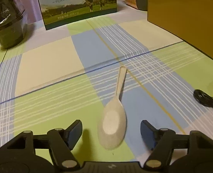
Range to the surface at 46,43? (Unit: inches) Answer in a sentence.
The depth of the surface at 46,43 is 14.4 in.
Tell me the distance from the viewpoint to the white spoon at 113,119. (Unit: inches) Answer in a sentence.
Looking through the camera, the white spoon at 113,119 is about 6.6 in away.
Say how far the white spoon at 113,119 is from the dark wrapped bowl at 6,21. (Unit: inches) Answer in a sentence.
The distance of the white spoon at 113,119 from the dark wrapped bowl at 6,21 is about 15.8 in.
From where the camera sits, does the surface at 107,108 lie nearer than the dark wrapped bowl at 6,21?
Yes
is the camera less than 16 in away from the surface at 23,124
Yes
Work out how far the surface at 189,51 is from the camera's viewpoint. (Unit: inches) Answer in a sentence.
Relative to the camera, the surface at 189,51 sits at a depth of 11.4 in.
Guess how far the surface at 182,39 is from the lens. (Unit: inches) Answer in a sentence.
The surface at 182,39 appears at a camera distance of 13.0 in.
